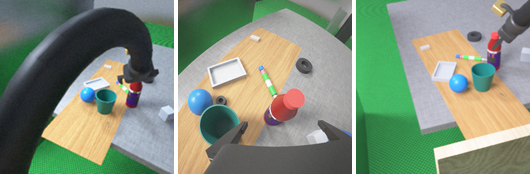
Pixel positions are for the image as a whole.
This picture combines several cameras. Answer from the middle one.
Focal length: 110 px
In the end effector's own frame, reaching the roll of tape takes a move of 0.109m right, 0.103m up and 0.279m forward.
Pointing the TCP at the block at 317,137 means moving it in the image down.
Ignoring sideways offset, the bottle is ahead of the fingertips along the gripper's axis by 0.033m.
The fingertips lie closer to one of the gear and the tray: the gear.
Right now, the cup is 0.184m from the gripper tips.
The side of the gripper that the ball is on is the left.
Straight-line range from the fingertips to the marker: 0.188m.
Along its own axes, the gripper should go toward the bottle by 0.003m right and 0.012m up.
